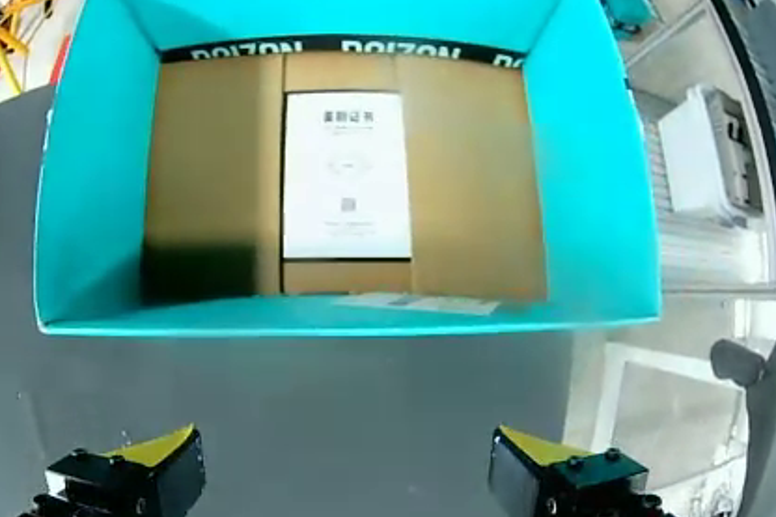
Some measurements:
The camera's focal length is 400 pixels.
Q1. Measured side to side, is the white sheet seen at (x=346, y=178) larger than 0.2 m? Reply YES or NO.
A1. NO

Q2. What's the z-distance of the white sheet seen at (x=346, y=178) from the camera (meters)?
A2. 0.345

